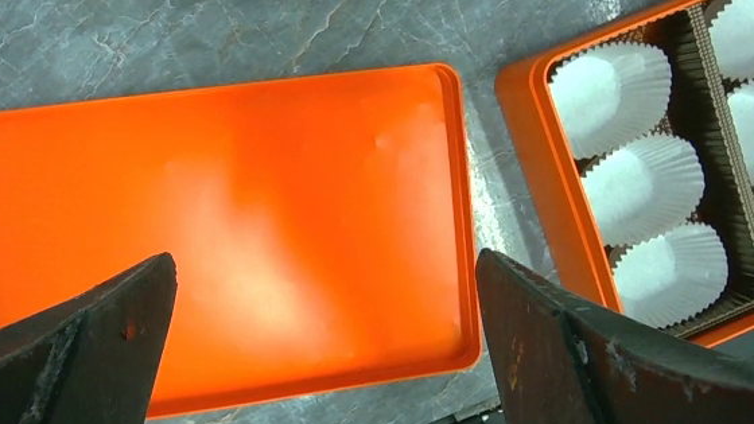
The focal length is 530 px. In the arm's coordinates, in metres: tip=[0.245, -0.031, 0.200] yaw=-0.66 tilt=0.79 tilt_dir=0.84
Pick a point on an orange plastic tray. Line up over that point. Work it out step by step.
Orange plastic tray: at (306, 199)
Spot straight below the gripper: (308, 198)
Offset right in the picture: about -0.002 m
Offset up in the picture: about -0.001 m
Picture right, in the arm's axes = (cos(yaw), sin(yaw)) = (cos(-0.66), sin(-0.66)) = (0.790, -0.613)
Picture up, in the arm's axes = (-sin(yaw), cos(yaw)) = (0.613, 0.790)
Move = offset right * picture right + offset up * picture up = -0.002 * (0.790, -0.613) + (-0.001) * (0.613, 0.790) = (-0.002, 0.000) m
Target = tip + move = (0.245, -0.031) + (-0.002, 0.000) = (0.243, -0.031) m
Length of the move = sqrt((-0.002)^2 + 0.000^2) = 0.002 m
Lined up before the move (within 0.02 m)? 0.002 < 0.02, so yes
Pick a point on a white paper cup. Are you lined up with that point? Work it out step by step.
White paper cup: at (671, 275)
Spot straight below the gripper: (308, 198)
Offset right in the picture: about 0.243 m
Offset up in the picture: about -0.056 m
Picture right, in the arm's axes = (cos(yaw), sin(yaw)) = (cos(-0.66), sin(-0.66)) = (0.790, -0.613)
Picture up, in the arm's axes = (-sin(yaw), cos(yaw)) = (0.613, 0.790)
Move = offset right * picture right + offset up * picture up = 0.243 * (0.790, -0.613) + (-0.056) * (0.613, 0.790) = (0.158, -0.193) m
Target = tip + move = (0.245, -0.031) + (0.158, -0.193) = (0.403, -0.224) m
Length of the move = sqrt(0.158^2 + (-0.193)^2) = 0.249 m
Lined up (within 0.02 m)? 0.249 >= 0.02, so no
